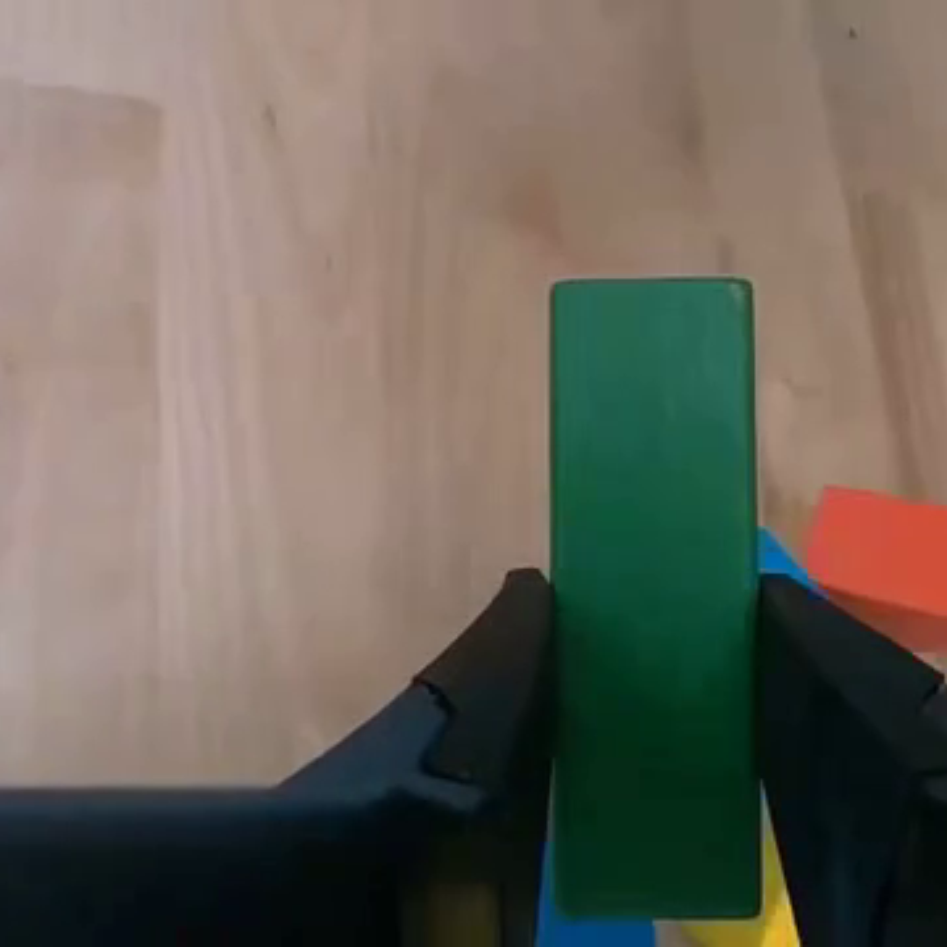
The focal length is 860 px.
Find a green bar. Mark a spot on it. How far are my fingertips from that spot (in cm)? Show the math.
Where the fingertips would meet: pixel (640, 632), depth ≈ 11.0 cm
Green bar: pixel (651, 338), depth ≈ 10.0 cm
Ahead = object depth − fingertip depth = 10.0 − 11.0 = -1.0 cm
Right of the fingertips ≈ 0.0 cm
Down from the fingertips ≈ -3.6 cm
Distance = √(ahead² + right² + down²) = √((-1.0)² + 0.0² + (-3.6)²) = 3.7 cm
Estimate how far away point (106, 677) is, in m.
0.155
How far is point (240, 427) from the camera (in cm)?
17.4
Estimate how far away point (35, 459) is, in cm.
15.9
